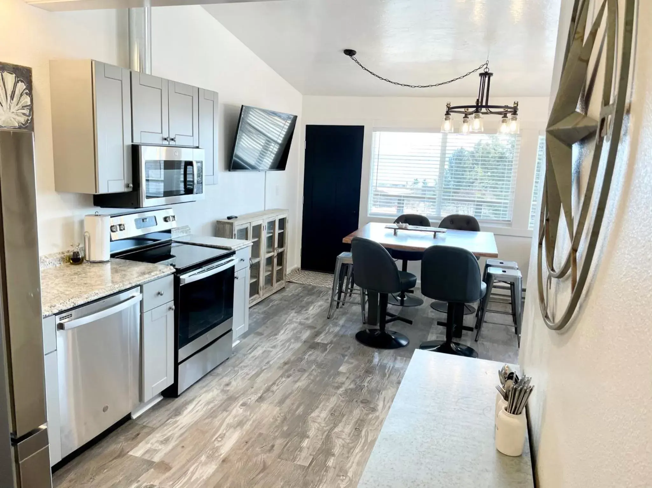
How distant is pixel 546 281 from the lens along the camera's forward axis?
51.5 inches

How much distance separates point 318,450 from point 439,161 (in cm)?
426

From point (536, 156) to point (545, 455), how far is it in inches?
199

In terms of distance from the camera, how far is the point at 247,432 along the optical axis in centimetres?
274

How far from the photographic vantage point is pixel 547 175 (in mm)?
1256

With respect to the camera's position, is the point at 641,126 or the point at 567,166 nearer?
the point at 641,126

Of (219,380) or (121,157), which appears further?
(219,380)

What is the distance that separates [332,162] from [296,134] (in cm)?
61

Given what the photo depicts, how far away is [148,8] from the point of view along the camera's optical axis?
126 inches

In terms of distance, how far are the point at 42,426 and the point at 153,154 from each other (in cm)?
191

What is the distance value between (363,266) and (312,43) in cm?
226

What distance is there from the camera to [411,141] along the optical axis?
19.7 ft

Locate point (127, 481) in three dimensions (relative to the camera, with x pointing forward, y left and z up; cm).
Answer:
(228, 98, -117)

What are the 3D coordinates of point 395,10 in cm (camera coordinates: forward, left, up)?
(358, -54, 181)

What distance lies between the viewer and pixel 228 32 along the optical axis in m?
4.40

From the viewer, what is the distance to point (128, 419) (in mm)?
2807

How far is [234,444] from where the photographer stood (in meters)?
2.63

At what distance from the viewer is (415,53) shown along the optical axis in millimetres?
4406

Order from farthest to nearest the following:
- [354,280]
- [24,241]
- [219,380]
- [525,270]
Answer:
[525,270] → [354,280] → [219,380] → [24,241]

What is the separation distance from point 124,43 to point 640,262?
134 inches

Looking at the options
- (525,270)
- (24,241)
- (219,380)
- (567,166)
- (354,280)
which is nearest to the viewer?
(567,166)

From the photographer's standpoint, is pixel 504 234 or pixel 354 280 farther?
pixel 504 234

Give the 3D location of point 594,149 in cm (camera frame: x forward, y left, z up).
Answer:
(89, -51, 18)
